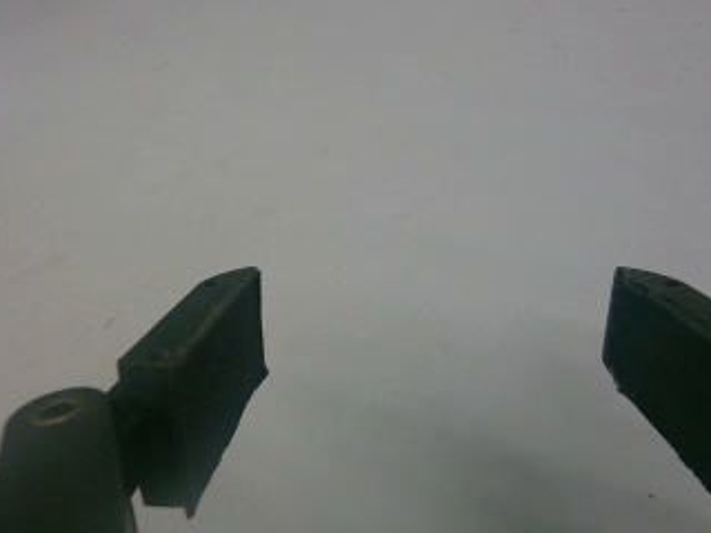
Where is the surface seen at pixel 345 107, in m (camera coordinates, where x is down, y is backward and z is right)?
(-0.081, -0.248, -0.005)

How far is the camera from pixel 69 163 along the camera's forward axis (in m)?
0.262

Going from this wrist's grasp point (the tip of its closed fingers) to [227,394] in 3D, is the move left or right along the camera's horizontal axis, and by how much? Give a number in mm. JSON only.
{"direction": "left", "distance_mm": 38}

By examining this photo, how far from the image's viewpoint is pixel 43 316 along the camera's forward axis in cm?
18.9

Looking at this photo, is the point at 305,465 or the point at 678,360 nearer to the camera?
the point at 678,360

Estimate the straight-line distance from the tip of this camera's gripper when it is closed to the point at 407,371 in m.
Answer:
0.045

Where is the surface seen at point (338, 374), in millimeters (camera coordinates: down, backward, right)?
(34, -151, -5)

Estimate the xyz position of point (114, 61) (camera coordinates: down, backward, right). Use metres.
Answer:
(-0.143, -0.347, -0.167)

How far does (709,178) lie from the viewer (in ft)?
0.574

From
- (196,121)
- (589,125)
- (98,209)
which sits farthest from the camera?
(196,121)

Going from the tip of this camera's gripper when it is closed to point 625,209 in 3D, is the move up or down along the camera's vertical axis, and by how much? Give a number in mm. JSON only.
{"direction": "up", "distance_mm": 28}

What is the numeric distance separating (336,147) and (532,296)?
117mm

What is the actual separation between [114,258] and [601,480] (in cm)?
19.0

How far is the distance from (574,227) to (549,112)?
2.90 inches

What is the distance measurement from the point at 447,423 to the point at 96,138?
24.5 cm

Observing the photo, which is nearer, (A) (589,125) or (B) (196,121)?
(A) (589,125)

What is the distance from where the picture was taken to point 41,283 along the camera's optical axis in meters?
0.202

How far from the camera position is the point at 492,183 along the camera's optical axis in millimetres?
193

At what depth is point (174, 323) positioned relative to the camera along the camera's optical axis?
3.04 inches

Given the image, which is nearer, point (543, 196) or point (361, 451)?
point (361, 451)

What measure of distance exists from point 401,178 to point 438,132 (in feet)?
0.117

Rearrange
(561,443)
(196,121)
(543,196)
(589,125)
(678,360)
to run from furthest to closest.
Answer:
(196,121)
(589,125)
(543,196)
(561,443)
(678,360)

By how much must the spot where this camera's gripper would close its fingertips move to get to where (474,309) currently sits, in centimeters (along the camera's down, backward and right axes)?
(0.8, -4.6, 2.2)

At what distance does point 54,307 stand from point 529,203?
186 mm

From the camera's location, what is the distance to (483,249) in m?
0.172

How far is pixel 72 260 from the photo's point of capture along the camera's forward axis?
20.7cm

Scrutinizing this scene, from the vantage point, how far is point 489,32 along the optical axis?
0.277 m
